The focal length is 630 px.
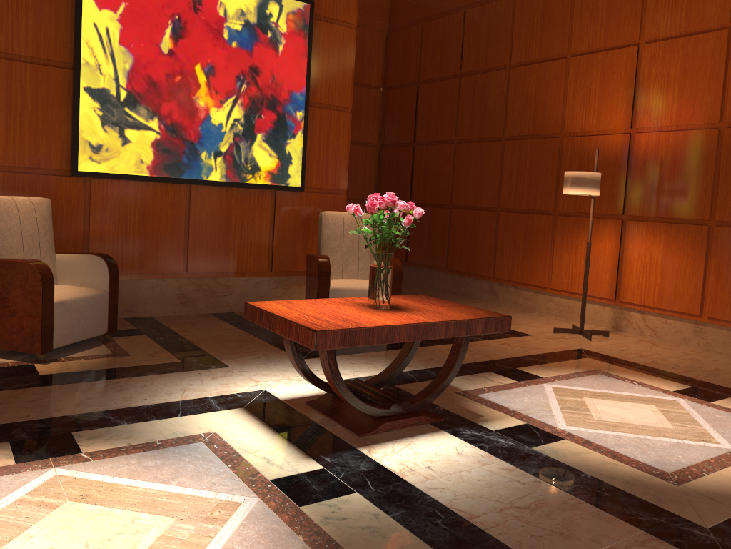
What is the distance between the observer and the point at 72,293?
13.4 feet

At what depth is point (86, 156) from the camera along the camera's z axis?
4.82 metres

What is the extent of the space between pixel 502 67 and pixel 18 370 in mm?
5743

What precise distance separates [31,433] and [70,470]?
0.45 meters

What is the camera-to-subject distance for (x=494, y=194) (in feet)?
23.8

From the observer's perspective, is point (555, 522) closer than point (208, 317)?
Yes

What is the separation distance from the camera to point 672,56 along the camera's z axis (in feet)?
18.1

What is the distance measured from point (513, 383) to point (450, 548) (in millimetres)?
2060

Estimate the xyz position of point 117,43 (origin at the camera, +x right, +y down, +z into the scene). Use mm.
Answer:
(-1909, -1577, 4867)

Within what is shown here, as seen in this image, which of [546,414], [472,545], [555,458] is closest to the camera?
[472,545]

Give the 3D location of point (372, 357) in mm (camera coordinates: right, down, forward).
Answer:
(47, 750, 4401)

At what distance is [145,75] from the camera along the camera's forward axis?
5007mm

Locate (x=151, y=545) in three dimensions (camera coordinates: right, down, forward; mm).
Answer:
(-649, 897, 1921)

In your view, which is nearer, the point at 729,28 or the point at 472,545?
the point at 472,545

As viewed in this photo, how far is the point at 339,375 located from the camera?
286 cm

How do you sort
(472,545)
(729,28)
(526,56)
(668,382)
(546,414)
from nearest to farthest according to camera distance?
(472,545) → (546,414) → (668,382) → (729,28) → (526,56)

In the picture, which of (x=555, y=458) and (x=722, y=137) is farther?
(x=722, y=137)

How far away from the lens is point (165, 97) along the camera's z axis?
16.8 ft

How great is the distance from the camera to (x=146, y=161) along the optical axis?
5.08 metres

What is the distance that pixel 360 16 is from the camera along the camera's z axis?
8.72 meters

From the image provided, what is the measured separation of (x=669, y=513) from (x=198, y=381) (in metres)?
2.44

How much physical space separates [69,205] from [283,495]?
136 inches

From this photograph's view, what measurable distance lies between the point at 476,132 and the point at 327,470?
565 centimetres
